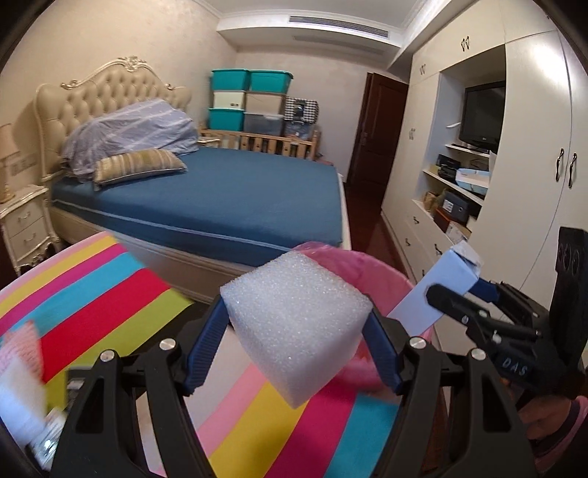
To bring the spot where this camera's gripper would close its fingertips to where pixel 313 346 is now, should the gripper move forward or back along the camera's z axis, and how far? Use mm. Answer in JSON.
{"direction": "back", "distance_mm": 45}

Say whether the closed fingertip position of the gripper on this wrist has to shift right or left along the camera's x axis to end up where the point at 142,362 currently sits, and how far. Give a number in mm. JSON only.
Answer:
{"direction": "left", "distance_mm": 56}

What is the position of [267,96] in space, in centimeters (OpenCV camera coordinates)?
(-36.1, -200.1, 263.8)

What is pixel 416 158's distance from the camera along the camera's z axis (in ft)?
5.883

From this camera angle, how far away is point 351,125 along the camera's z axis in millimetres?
3369

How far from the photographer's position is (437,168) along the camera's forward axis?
1480 millimetres

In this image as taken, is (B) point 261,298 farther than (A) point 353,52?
No

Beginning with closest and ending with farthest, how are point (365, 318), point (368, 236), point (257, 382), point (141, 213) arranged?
point (365, 318), point (257, 382), point (141, 213), point (368, 236)

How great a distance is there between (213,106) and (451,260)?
361.4 cm

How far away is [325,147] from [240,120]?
1.533 meters

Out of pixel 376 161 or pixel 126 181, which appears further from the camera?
pixel 376 161

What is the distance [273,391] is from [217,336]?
0.433 feet

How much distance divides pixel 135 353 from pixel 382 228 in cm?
265.3

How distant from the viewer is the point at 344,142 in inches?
138.64

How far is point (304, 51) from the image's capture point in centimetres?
286.9

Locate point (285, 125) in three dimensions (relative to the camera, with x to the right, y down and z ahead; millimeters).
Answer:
(-116, -1615, 2856)

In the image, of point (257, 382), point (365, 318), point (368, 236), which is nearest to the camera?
point (365, 318)

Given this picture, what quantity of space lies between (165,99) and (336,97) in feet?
8.723

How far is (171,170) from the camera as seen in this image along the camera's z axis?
1.106 metres

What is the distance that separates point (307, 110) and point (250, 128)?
2.728 ft

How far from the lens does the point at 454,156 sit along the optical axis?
5.012 ft

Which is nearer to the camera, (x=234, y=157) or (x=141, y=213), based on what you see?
(x=141, y=213)

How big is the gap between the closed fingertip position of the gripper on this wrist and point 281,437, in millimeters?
131

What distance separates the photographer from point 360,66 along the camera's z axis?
9.282 ft

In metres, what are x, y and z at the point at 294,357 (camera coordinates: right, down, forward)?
(0.000, 0.046, 0.083)

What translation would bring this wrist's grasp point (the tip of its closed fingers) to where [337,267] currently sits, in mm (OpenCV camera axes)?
(74, 8, 250)

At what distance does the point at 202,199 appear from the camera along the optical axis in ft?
2.846
